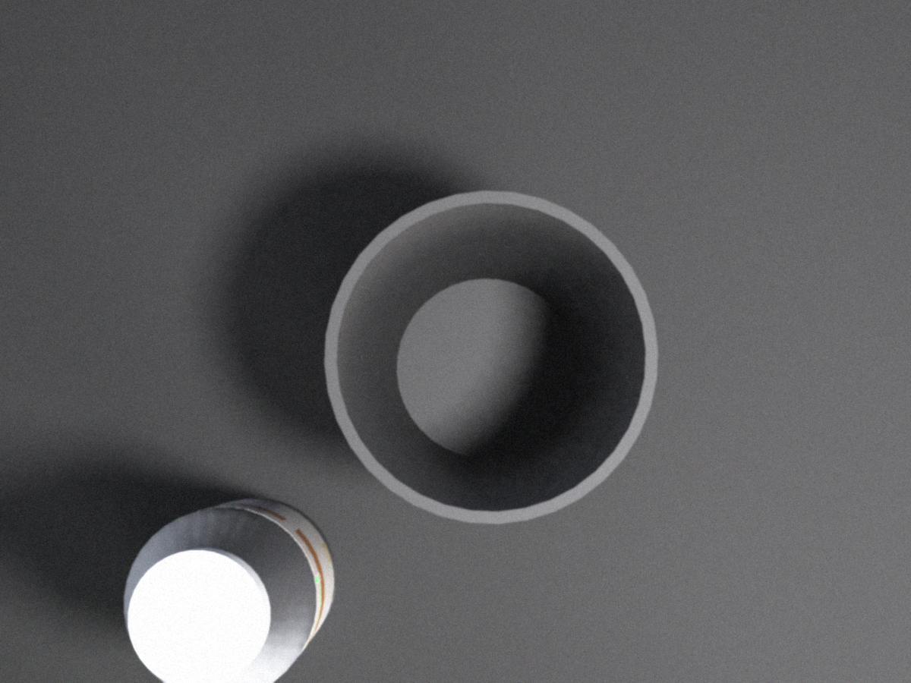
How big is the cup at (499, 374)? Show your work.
Actual span: about 8.1 cm
Edges: (416, 208), (565, 506)
Apparent span = sqrt((565 - 416)^2 + (506 - 208)^2) = 333 px
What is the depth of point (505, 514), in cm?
52.4
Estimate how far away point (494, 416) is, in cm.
61.1
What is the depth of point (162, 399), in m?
0.616
